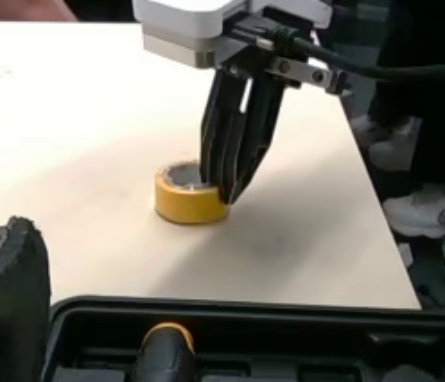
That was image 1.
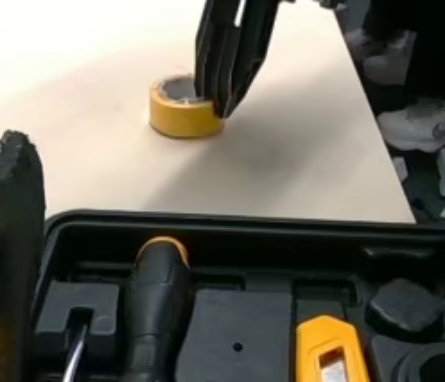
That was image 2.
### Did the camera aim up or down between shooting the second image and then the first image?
Up

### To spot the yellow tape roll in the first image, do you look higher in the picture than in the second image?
No

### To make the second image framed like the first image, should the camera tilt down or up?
Up

